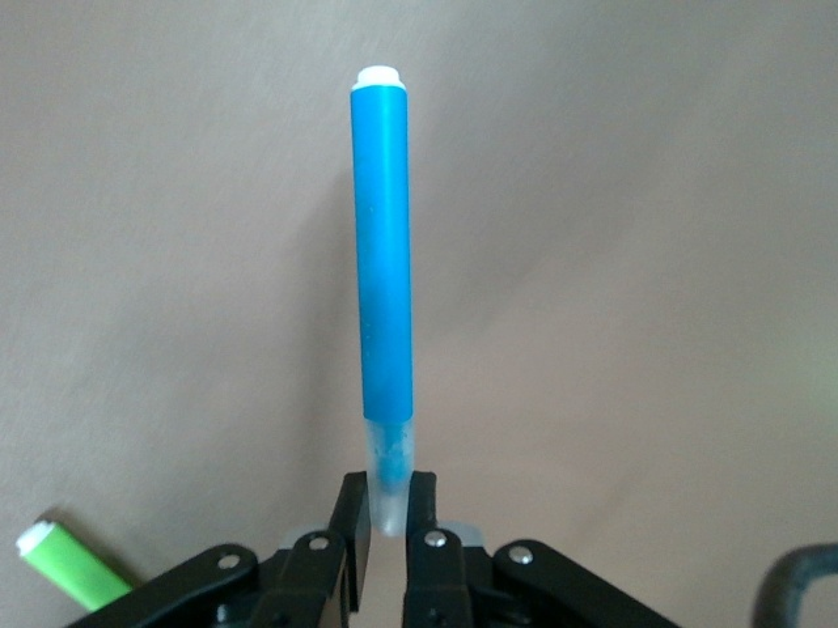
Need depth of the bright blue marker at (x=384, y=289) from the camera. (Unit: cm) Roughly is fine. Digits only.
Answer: 13
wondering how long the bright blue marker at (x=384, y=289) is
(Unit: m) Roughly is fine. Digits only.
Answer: 0.13
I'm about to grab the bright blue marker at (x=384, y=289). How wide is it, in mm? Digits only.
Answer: 14
